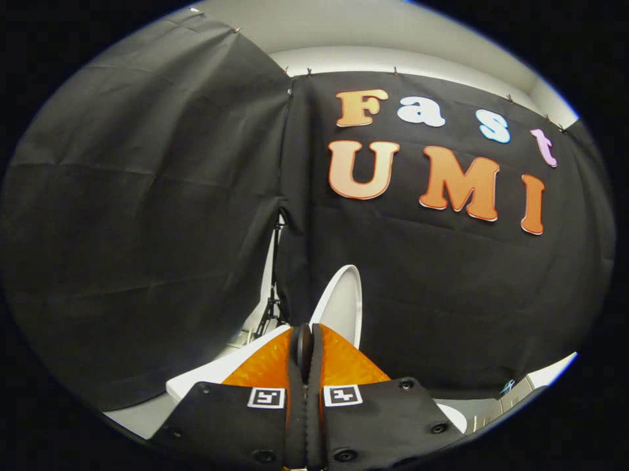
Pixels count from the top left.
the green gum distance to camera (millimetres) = green gum not found
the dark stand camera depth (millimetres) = 1383
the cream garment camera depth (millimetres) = cream garment not visible
